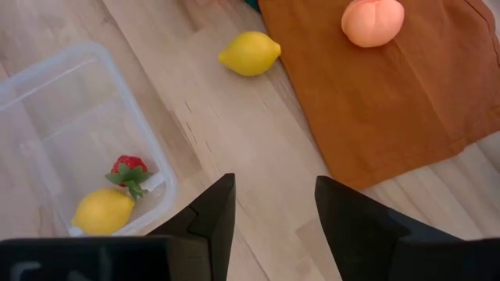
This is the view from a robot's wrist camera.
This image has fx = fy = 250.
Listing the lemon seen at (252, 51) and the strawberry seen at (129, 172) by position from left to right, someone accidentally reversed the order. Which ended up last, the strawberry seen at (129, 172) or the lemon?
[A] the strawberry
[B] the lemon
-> [A] the strawberry
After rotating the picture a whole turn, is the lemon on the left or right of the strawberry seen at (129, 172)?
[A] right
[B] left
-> [A] right
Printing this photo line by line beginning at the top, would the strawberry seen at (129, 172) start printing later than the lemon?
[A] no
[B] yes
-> [B] yes
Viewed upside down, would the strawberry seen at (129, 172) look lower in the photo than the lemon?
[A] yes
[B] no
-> [B] no
